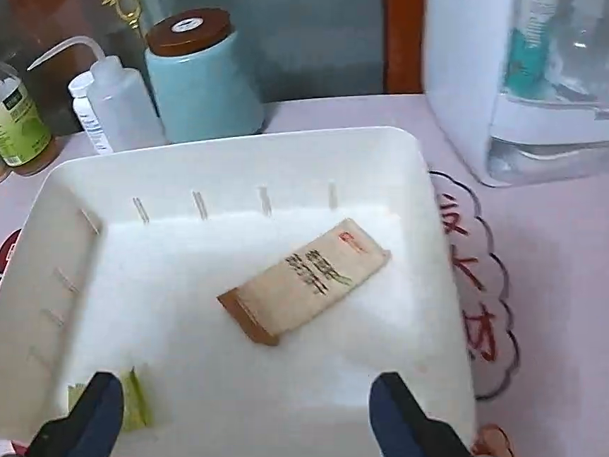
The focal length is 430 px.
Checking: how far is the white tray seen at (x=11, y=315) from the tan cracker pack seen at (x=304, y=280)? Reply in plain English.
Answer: Estimated: 22.9 centimetres.
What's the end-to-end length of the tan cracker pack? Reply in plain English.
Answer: Estimated 12.9 centimetres.
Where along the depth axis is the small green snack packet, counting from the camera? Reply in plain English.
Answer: 30.6 centimetres.
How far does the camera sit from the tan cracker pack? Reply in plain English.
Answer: Maybe 33.2 centimetres.
